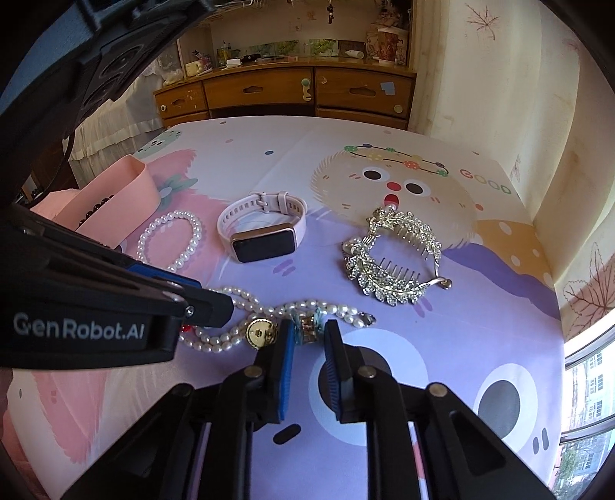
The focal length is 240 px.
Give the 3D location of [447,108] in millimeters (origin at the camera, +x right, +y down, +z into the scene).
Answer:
(229, -257, 272)

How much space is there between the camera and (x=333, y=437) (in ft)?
0.313

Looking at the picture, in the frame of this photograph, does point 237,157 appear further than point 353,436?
Yes

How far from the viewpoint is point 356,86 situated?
0.613 meters

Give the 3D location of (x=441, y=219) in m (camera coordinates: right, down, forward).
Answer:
(0.119, -0.041, 0.184)

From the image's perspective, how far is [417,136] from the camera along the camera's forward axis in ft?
0.975

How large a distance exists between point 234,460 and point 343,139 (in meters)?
0.330

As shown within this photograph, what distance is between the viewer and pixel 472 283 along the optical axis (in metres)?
0.143

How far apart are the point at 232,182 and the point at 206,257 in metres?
0.100

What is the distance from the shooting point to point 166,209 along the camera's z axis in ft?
0.693

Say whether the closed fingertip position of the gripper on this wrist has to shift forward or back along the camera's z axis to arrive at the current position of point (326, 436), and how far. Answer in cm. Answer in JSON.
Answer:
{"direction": "back", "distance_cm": 3.3}

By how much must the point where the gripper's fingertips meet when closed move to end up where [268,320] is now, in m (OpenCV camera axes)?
(-0.024, -0.005, 0.002)

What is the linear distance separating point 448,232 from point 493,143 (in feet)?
0.860

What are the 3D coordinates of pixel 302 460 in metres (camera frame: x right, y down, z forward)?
(-0.003, 0.098, 0.088)

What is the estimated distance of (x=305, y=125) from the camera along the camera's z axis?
315mm

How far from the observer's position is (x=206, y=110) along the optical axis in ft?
2.689

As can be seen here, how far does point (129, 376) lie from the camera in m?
0.111

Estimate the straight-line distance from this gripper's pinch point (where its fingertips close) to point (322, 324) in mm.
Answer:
8

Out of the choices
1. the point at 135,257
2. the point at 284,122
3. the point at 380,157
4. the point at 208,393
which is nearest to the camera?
the point at 208,393

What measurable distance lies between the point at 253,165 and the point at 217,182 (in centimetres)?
4.6

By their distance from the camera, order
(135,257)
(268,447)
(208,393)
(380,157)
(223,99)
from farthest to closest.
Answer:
(223,99) > (380,157) > (135,257) > (268,447) > (208,393)

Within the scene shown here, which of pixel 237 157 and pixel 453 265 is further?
pixel 237 157

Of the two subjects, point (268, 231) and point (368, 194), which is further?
point (368, 194)

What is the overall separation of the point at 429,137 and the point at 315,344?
14.03 inches

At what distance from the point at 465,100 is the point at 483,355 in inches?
14.54

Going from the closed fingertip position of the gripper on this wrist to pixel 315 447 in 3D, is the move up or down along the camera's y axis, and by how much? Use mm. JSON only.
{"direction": "down", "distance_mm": 55}

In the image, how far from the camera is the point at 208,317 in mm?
108
